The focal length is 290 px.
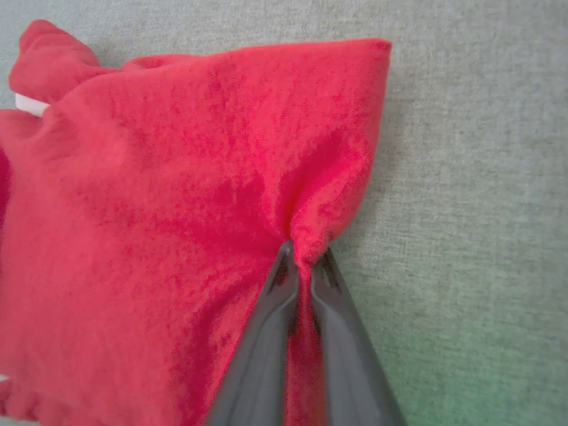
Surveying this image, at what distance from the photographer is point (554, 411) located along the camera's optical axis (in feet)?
0.24

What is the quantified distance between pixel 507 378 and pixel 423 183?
0.209 feet

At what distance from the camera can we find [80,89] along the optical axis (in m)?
0.13

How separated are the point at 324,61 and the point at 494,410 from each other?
0.12 m

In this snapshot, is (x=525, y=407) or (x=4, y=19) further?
(x=4, y=19)

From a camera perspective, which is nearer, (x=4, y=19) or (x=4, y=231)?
(x=4, y=231)

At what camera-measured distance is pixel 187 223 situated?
106 millimetres

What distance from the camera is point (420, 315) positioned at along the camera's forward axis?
0.294 feet

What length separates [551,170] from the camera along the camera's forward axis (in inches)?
3.25

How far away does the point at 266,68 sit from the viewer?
102 mm

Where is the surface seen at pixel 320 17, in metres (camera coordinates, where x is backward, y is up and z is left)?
(-0.121, 0.083, -0.015)

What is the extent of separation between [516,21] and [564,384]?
119mm

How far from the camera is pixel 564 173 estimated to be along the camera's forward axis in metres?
0.08

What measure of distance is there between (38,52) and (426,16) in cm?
17.9

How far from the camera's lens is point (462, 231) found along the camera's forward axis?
0.09 metres

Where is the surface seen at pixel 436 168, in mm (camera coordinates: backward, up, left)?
(-94, 15, -51)

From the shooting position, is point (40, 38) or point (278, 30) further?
point (40, 38)
